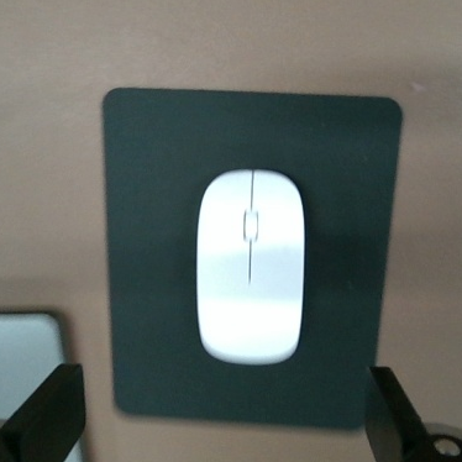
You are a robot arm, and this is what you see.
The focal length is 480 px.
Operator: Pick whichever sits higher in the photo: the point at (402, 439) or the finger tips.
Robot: the finger tips
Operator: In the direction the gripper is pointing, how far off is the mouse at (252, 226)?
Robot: 9.9 cm
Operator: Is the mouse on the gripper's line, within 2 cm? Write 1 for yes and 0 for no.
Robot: 0
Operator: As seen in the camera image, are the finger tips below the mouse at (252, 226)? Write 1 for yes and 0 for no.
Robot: 1
